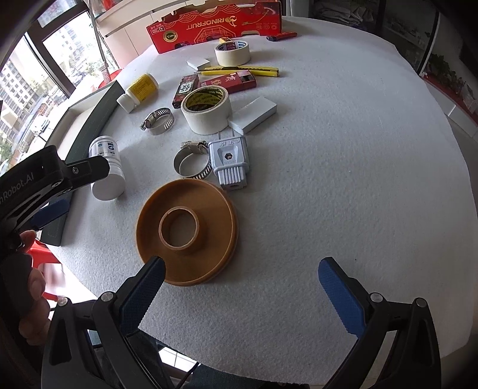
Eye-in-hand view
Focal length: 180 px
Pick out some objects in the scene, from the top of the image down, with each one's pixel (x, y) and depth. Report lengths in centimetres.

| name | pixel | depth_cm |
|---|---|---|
| white tape roll | [232, 53] | 19.7 |
| small white box | [197, 64] | 22.1 |
| yellow utility knife | [269, 71] | 19.2 |
| small red box | [238, 81] | 18.5 |
| small red box | [188, 83] | 19.9 |
| yellow pill bottle | [146, 85] | 19.7 |
| small white box | [242, 121] | 16.5 |
| metal hose clamp | [158, 122] | 19.5 |
| white tape roll | [215, 126] | 16.5 |
| metal hose clamp | [188, 148] | 16.1 |
| brown plastic spool | [213, 242] | 12.8 |

